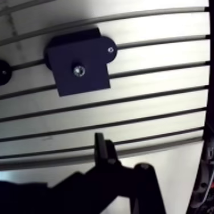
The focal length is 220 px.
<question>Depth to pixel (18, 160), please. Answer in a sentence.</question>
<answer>The z-distance from the camera to pixel (18, 160) is 46.4 cm.</answer>
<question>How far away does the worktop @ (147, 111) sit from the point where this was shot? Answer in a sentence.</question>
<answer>In this image, the depth of the worktop @ (147, 111) is roughly 41.6 cm.</answer>
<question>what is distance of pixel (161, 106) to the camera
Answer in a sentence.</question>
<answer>Relative to the camera, pixel (161, 106) sits at a depth of 41.2 cm.</answer>
